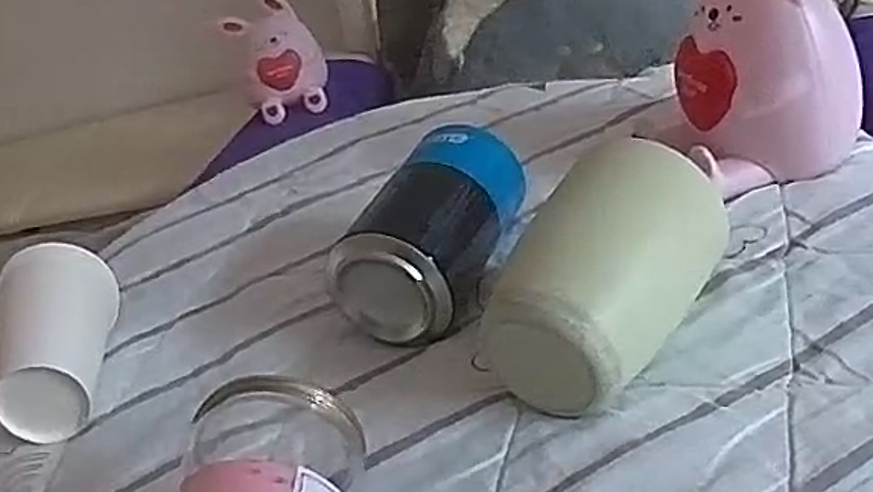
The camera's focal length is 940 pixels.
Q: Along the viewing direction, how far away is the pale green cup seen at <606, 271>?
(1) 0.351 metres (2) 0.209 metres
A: (1)
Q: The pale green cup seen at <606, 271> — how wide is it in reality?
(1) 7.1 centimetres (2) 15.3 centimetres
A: (1)
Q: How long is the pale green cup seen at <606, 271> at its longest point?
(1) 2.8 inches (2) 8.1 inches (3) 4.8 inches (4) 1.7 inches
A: (3)
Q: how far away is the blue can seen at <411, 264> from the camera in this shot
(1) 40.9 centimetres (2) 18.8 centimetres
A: (1)
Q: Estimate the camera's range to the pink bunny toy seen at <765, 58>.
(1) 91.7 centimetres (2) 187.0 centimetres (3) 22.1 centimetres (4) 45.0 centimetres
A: (4)
